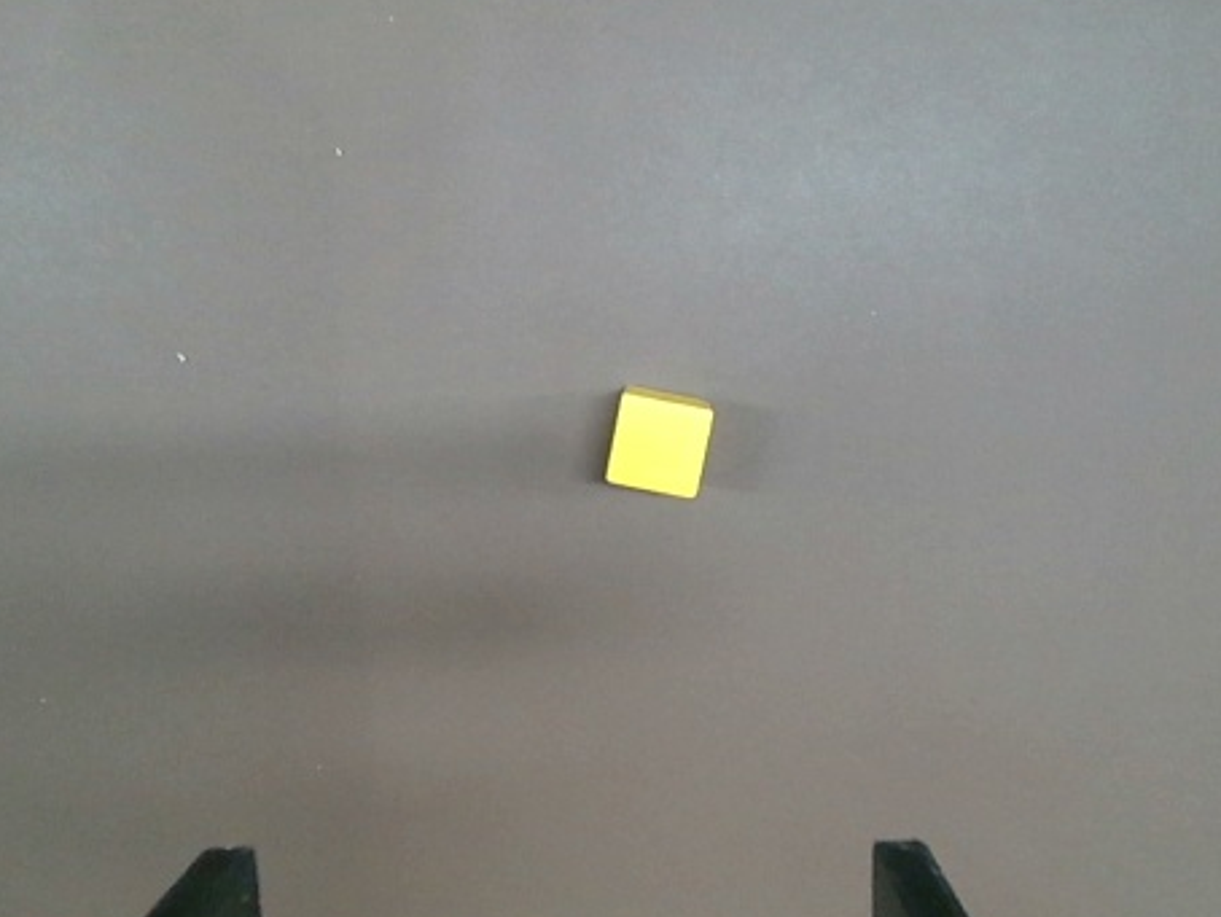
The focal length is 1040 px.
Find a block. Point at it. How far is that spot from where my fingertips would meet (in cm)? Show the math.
Where the fingertips would meet: pixel (567, 861), depth ~ 16.4 cm
Block: pixel (662, 431), depth ~ 56.4 cm
Forward = object depth - fingertip depth = 56.4 - 16.4 = 40.0 cm
Right of the fingertips ~ 2.5 cm
Down from the fingertips ~ -8.7 cm
Distance = sqrt(forward**2 + right**2 + down**2) = sqrt(40.0**2 + 2.5**2 + (-8.7)**2) = 41.0 cm
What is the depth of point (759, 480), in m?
0.608
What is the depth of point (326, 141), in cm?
57.9
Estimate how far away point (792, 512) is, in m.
0.611
